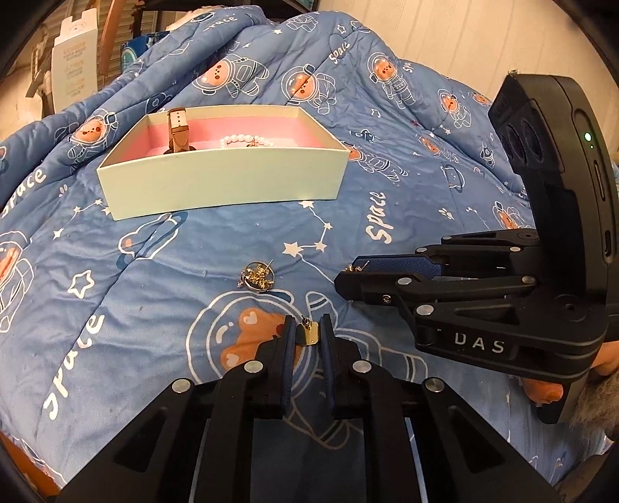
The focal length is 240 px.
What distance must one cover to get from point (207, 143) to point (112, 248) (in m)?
0.18

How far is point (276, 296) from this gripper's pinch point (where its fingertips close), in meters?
0.02

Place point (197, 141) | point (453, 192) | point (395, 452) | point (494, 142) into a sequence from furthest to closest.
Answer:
1. point (494, 142)
2. point (453, 192)
3. point (197, 141)
4. point (395, 452)

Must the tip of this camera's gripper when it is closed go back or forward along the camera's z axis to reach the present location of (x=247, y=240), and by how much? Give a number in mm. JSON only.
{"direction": "forward", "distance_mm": 24}

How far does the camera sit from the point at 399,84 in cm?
36.9

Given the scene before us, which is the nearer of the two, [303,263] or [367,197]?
[303,263]

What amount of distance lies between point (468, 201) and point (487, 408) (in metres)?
0.29

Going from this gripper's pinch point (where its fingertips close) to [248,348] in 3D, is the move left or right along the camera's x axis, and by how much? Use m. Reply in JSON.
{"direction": "left", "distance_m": 0.029}

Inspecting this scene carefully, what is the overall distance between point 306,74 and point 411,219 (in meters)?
0.30

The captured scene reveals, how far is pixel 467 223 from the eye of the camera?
0.25 m

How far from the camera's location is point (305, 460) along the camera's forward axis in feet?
0.24

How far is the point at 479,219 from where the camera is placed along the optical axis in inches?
10.41

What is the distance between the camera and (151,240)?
5.44 inches

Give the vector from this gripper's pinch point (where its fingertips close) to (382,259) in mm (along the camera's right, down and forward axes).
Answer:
(47, -36, 16)

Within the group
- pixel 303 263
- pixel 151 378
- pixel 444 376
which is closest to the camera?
pixel 151 378

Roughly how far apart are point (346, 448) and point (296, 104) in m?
0.41

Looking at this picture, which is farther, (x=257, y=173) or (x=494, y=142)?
(x=494, y=142)

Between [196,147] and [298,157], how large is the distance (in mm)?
159

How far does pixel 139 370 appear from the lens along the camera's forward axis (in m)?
0.08

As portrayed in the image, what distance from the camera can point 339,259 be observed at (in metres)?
0.16

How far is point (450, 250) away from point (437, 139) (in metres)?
0.47

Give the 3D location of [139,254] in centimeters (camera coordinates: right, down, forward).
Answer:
(-11.3, -0.4, 12.9)

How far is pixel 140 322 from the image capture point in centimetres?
10.0

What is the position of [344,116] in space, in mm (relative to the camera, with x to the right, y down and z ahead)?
(63, -256, 364)

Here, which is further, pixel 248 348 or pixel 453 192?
pixel 453 192

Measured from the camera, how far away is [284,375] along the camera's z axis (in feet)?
0.25

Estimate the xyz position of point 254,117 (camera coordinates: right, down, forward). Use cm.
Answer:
(-6.8, -17.8, 25.2)
